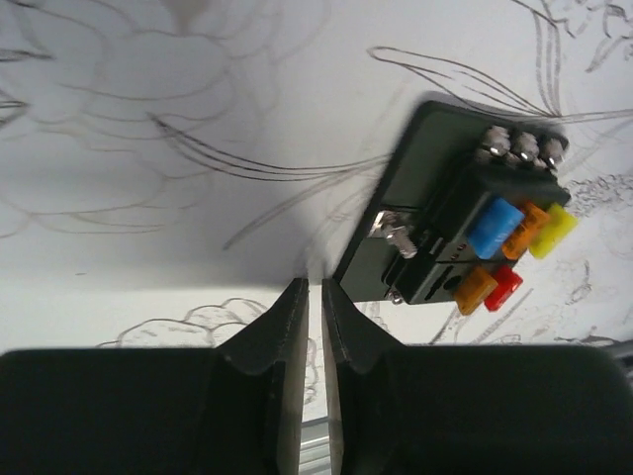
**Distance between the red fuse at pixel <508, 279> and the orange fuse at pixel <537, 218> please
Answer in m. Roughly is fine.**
~0.03 metres

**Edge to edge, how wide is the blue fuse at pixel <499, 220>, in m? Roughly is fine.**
Somewhere near 0.01 metres.

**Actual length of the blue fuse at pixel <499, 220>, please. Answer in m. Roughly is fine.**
Roughly 0.02 metres.

